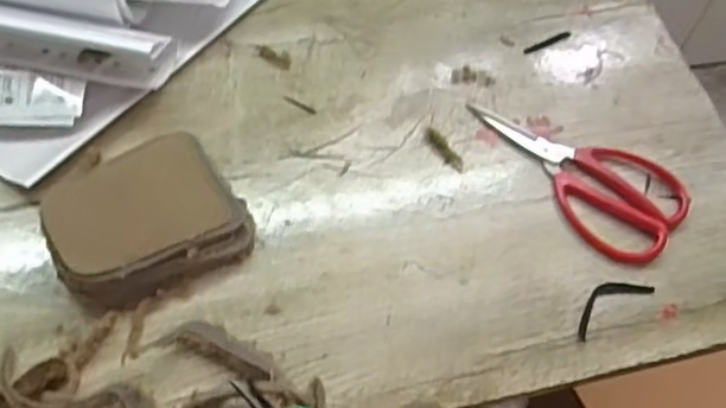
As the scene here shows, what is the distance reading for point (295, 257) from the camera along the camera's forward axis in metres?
0.553

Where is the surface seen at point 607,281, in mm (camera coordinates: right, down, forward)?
(186, 59, 565)

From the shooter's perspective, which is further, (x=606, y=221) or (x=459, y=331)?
(x=606, y=221)

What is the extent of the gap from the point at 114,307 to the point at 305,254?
13.9 centimetres

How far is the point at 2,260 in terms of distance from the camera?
53.2 cm

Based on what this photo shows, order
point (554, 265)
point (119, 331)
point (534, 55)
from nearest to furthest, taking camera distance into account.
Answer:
1. point (119, 331)
2. point (554, 265)
3. point (534, 55)

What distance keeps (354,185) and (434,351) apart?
0.148 meters

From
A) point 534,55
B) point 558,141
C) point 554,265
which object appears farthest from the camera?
point 534,55

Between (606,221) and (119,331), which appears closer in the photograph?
(119,331)

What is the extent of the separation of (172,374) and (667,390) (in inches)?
27.01

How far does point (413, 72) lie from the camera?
66.5cm

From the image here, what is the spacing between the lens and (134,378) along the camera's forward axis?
1.608 ft

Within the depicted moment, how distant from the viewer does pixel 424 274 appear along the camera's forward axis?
1.821ft

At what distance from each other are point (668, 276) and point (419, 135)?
22.6cm

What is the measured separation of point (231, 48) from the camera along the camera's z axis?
660 millimetres

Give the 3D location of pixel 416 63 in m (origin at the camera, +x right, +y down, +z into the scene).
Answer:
(0.049, -0.127, 0.671)

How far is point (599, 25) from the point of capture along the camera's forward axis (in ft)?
2.376

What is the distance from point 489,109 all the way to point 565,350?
223mm

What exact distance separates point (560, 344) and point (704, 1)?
901 mm

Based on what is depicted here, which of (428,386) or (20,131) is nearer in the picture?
(428,386)

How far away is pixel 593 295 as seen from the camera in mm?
558

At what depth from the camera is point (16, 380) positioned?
473 millimetres

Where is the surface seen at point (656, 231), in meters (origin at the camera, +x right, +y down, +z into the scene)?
(0.231, 0.022, 0.586)
